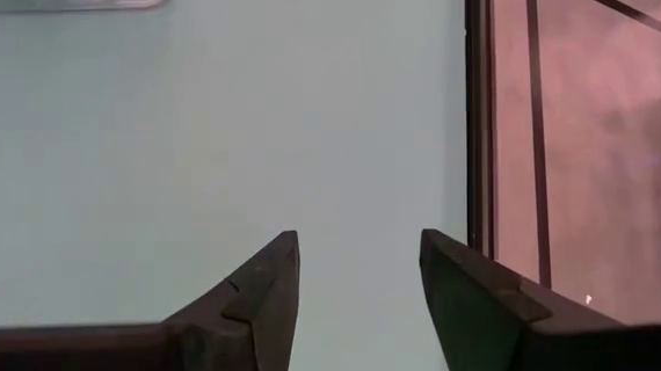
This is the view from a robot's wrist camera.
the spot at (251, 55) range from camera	28.1 centimeters
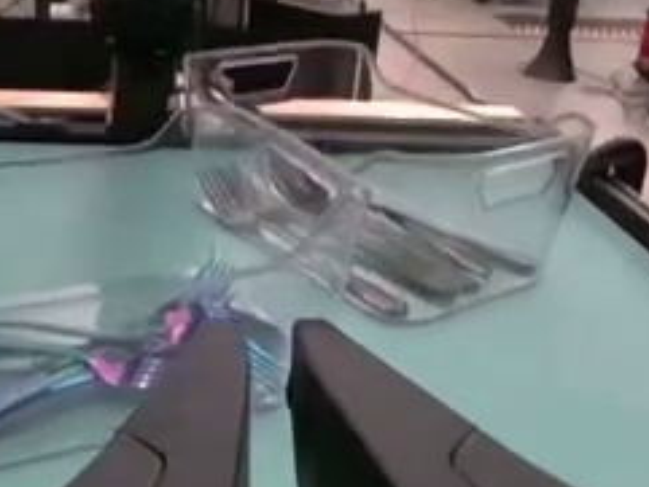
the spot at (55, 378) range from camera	42.1 centimeters
